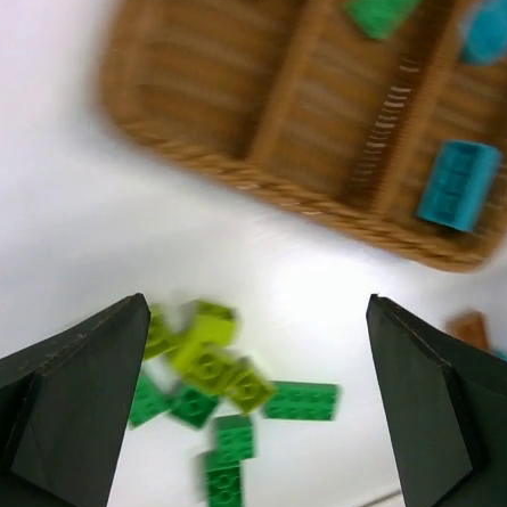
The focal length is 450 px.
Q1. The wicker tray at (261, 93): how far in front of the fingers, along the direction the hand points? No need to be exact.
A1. 202 millimeters

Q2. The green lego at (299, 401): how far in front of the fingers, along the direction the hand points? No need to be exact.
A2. 62 millimeters

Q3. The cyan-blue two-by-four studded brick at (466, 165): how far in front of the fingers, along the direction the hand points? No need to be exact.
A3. 175 millimeters

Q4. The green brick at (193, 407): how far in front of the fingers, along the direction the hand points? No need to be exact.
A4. 49 millimeters

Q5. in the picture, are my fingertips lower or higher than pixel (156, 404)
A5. higher

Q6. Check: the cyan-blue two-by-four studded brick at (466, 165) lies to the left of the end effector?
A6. no

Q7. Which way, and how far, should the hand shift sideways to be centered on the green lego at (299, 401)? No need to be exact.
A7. right by 26 millimeters

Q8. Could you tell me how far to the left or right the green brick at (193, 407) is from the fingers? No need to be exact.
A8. left by 58 millimeters

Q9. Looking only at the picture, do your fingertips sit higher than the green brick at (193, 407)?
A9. yes

